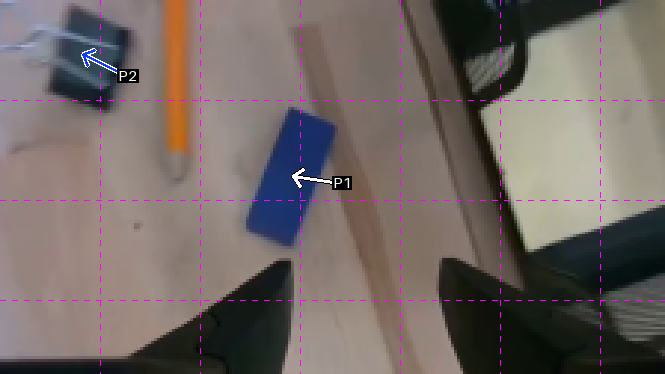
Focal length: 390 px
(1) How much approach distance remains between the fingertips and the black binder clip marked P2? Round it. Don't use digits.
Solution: two inches
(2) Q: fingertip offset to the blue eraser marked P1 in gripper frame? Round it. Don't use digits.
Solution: one inch to the left / one inch up / two inches forward
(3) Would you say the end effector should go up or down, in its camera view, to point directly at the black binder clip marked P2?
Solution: up
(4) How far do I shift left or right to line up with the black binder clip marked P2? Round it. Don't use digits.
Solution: four inches to the left
